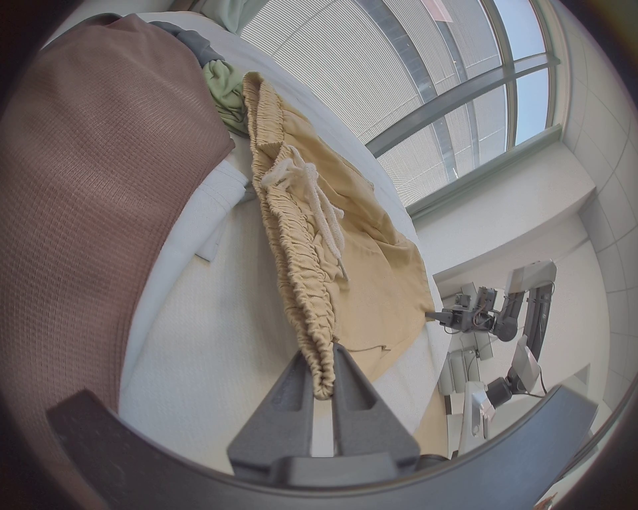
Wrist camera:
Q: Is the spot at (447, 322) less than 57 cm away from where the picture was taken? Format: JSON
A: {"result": true}
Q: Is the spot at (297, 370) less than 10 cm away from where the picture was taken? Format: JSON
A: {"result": true}
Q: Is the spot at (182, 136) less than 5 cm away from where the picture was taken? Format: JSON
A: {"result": false}
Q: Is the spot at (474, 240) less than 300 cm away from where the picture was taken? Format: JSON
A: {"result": true}
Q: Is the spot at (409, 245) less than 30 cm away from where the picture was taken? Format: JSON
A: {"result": false}
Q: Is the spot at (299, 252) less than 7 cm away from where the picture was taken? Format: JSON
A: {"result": false}
